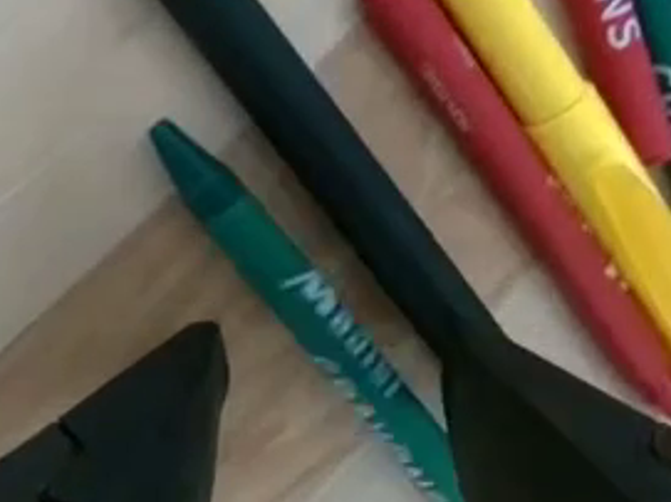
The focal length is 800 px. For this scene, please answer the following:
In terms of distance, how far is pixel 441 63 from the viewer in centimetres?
9.9

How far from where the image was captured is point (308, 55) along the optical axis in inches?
3.82

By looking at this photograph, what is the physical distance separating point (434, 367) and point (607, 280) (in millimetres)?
26

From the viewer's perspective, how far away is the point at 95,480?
0.205 ft

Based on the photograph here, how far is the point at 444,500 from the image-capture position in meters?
0.11

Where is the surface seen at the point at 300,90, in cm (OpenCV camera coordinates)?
(-0.4, -1.9, 9.4)

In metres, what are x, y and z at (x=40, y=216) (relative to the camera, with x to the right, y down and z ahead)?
(-0.034, -0.004, 0.090)

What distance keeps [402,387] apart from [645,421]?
3.5 cm

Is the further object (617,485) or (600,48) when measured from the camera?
(600,48)

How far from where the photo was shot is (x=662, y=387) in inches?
4.66

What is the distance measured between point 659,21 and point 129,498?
0.295ft

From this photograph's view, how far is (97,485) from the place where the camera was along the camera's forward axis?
6.2 centimetres

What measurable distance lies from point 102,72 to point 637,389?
8.6 cm

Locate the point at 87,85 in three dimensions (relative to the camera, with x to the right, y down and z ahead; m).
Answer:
(-0.029, -0.019, 0.090)

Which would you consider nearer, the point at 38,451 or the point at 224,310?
the point at 38,451

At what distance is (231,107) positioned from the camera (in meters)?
0.10

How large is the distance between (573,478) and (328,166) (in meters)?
0.04

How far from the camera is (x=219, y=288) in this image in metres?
0.10

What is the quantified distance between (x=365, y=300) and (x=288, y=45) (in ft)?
0.11

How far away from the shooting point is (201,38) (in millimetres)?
91

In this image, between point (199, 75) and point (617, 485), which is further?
point (199, 75)
